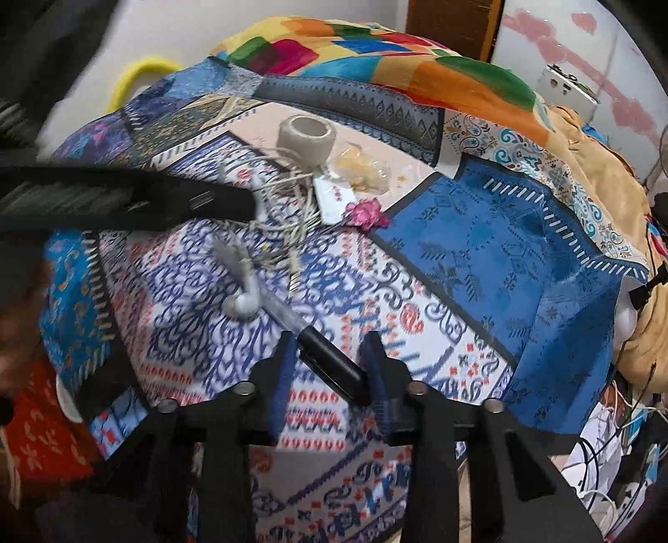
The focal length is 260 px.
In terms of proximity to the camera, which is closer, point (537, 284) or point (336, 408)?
point (336, 408)

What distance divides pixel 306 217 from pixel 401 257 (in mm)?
67

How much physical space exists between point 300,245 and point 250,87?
495mm

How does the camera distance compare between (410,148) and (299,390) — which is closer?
(299,390)

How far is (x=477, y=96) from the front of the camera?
21.5 cm

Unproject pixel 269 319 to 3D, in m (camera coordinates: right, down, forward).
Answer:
(-0.030, 0.023, 0.135)

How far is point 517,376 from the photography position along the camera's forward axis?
11.7cm

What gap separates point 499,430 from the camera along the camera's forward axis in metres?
0.054

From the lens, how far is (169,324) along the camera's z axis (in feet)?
0.437

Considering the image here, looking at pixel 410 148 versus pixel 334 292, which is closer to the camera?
pixel 334 292

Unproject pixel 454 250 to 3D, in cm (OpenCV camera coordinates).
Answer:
(8.6, -1.7, 15.7)

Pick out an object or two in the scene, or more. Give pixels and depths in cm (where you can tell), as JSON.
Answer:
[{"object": "grey tape roll", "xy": [307, 139], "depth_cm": 14.8}, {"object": "clear crumpled wrapper", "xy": [360, 168]}, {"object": "pink wrapper", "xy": [368, 213], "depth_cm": 16.5}, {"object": "black cap", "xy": [326, 363], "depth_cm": 11.7}]

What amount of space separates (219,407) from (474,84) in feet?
1.288

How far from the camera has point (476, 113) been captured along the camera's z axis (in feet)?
0.691

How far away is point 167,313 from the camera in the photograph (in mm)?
136

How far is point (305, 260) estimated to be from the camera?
0.503 ft

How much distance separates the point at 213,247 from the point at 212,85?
593 mm

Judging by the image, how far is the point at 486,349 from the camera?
0.407ft
